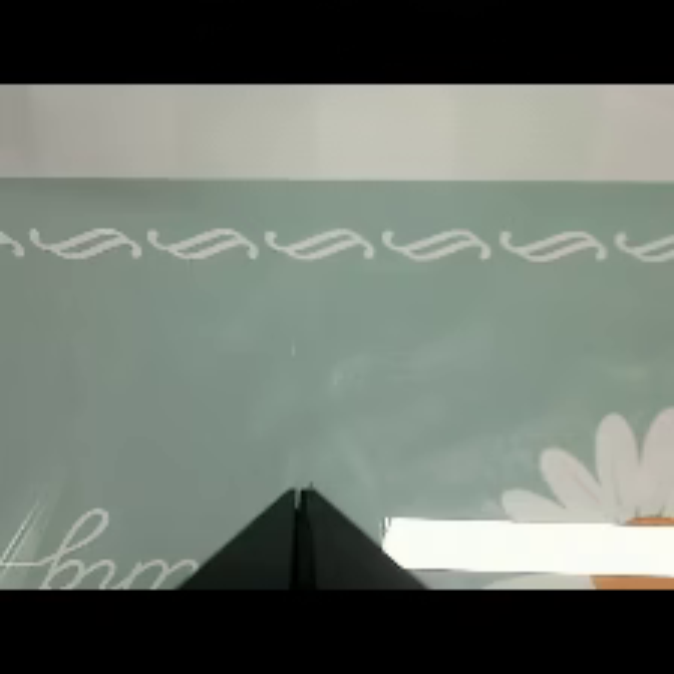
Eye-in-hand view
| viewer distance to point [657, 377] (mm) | 231 |
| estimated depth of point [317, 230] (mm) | 212 |
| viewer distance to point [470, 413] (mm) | 235 |
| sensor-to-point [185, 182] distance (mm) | 207 |
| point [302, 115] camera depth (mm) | 203 |
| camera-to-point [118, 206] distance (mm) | 209 |
